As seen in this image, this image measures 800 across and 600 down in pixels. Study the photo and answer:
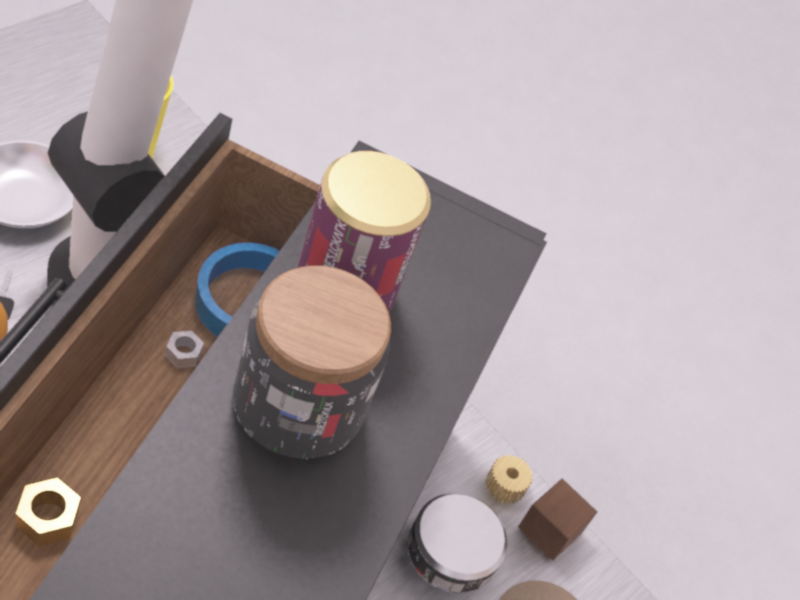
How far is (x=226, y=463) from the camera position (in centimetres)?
81.4

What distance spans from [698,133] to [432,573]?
1.740m

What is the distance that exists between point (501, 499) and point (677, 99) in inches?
66.56

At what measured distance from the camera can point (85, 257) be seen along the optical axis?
3.798ft

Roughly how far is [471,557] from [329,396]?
395 mm

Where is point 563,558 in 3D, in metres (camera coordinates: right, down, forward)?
(0.150, 0.238, 1.172)

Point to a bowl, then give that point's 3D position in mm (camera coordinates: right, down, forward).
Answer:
(30, 186), at (-373, -115, 1286)

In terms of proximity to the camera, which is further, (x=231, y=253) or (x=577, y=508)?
(x=577, y=508)

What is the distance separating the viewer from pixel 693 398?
2.197 m

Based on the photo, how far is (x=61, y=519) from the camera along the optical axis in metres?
0.889

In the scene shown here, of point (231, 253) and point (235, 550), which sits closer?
point (235, 550)

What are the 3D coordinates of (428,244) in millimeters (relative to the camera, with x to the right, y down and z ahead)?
(22, -42, 970)

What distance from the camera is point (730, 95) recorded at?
107.90 inches

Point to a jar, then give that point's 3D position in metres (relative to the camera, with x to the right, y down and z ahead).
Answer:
(311, 361), at (-0.052, 0.036, 0.754)

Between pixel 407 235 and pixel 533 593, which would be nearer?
pixel 407 235

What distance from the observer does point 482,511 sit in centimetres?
114.1

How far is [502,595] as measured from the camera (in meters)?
1.130

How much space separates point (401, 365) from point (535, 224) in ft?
4.929

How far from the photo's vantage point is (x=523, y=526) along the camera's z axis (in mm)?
1173
